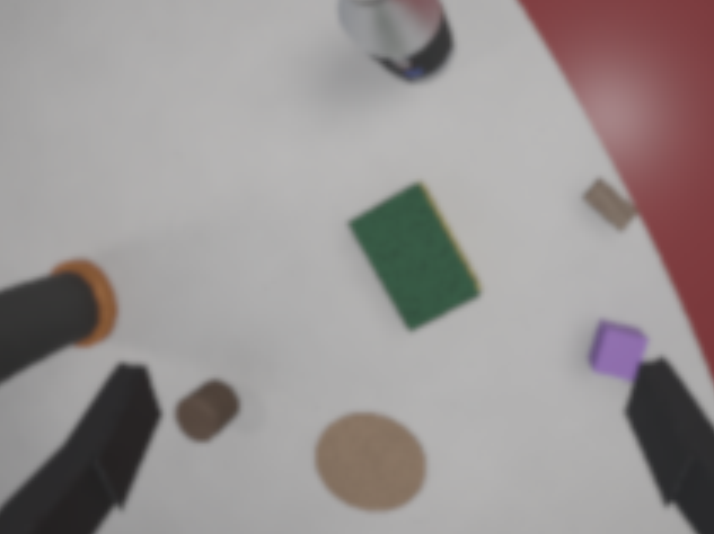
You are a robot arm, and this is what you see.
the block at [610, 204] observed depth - 0.385m
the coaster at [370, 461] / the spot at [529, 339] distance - 0.176m
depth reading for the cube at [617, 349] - 0.384m
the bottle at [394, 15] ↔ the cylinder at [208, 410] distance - 0.350m
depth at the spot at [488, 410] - 0.452m
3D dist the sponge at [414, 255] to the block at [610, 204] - 0.151m
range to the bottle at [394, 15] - 0.275m
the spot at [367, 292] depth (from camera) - 0.461m
